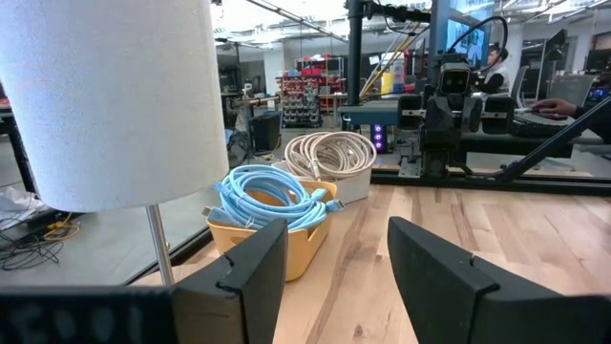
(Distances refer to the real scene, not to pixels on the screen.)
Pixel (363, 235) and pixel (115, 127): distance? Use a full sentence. Going straight from pixel (363, 235) to pixel (115, 127) covers 0.322 m.
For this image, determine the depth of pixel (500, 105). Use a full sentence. The distance from the camera to pixel (500, 105) is 0.587 m.
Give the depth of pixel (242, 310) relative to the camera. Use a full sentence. Relative to the camera, pixel (242, 310) sits at a depth of 0.062 m.
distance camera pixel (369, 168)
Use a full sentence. From the viewpoint of this photo, pixel (369, 168) is 0.632 m away.
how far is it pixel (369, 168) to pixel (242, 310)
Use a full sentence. The straight-line distance between pixel (369, 168) and pixel (242, 310) is 0.588 m.
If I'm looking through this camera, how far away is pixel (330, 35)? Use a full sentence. Pixel (330, 35) sits 4.324 m from the camera.
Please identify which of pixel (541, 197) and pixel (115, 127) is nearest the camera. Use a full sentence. Out of pixel (541, 197) and pixel (115, 127), closest to the camera is pixel (115, 127).
